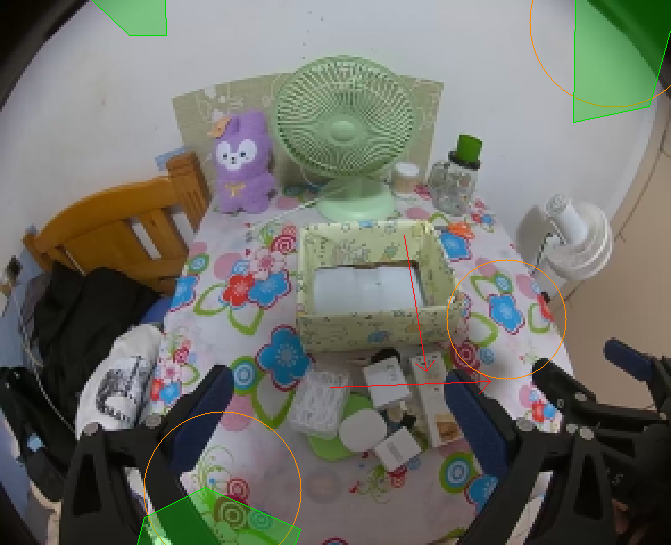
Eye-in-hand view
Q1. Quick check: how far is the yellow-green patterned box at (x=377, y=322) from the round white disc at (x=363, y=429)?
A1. 0.124 m

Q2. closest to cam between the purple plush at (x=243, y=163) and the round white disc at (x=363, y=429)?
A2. the round white disc

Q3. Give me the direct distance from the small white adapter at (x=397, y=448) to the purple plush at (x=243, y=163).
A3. 0.539 m

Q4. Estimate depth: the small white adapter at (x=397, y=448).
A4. 0.247 m

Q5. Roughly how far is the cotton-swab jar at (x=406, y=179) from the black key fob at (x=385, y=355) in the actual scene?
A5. 0.392 m

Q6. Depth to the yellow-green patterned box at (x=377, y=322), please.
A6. 0.275 m

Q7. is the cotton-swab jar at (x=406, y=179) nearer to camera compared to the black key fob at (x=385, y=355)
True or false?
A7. false

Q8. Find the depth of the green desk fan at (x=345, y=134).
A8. 0.307 m

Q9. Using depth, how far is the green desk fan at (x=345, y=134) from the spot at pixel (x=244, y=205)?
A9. 0.290 m

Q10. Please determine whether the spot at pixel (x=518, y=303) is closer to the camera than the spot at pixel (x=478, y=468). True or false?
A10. false

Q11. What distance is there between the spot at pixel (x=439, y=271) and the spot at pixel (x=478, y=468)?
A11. 0.277 m

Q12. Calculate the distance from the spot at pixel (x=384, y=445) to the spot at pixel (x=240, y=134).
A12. 0.579 m

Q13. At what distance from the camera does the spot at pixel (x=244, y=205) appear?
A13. 0.504 m

